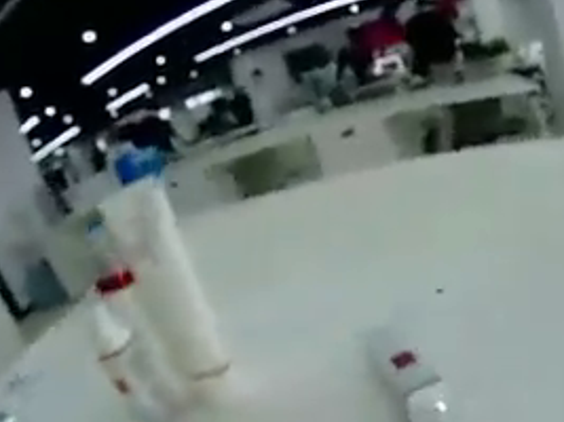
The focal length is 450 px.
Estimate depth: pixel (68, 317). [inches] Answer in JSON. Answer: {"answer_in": 29.4}
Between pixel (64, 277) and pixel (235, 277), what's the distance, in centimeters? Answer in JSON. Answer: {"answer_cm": 361.8}
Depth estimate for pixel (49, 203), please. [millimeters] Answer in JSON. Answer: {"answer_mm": 3907}
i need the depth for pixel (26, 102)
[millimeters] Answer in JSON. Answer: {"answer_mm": 4789}
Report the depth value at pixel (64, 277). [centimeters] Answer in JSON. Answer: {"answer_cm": 364.0}
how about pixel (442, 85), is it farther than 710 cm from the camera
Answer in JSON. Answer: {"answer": false}
